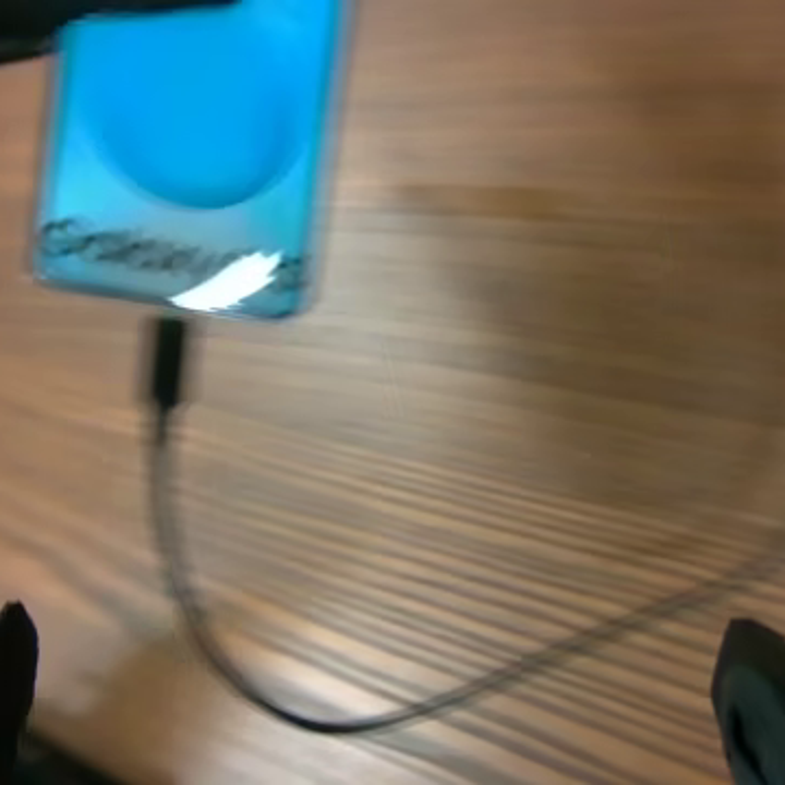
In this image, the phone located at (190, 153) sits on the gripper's left.
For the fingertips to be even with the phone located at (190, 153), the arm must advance 4.5 inches.
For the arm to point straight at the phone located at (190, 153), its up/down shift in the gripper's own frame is 2.0 inches up.
